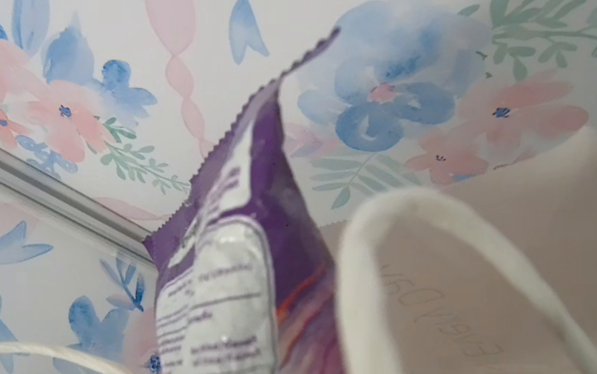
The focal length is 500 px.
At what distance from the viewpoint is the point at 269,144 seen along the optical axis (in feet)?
0.28

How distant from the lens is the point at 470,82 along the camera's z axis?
0.44m

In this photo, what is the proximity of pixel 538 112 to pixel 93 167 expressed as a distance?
1.525 feet

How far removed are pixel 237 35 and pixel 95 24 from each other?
0.13 metres

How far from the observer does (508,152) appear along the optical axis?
49.3cm

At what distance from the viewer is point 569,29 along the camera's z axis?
1.320 feet

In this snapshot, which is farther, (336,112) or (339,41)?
(336,112)

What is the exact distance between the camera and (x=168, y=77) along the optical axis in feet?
1.55

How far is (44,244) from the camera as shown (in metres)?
0.59

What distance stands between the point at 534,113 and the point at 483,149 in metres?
0.05

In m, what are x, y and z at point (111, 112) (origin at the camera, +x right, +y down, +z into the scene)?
(-0.199, -0.072, 0.511)

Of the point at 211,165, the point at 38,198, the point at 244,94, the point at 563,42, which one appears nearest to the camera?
the point at 211,165

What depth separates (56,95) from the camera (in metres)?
0.50

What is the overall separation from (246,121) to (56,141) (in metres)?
0.54

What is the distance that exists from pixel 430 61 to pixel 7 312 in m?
0.51

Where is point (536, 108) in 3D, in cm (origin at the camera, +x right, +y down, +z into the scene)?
(19.1, -5.6, 45.3)

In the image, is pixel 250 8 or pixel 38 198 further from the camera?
pixel 38 198

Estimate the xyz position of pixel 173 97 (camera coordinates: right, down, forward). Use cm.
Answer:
(-12.7, -8.1, 49.0)

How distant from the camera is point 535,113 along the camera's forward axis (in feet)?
1.51

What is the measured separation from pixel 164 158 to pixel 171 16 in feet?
0.58

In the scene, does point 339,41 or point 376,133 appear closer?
point 339,41

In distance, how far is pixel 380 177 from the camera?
54.0 cm

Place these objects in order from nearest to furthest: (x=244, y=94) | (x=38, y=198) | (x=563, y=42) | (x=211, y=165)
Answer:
1. (x=211, y=165)
2. (x=563, y=42)
3. (x=244, y=94)
4. (x=38, y=198)
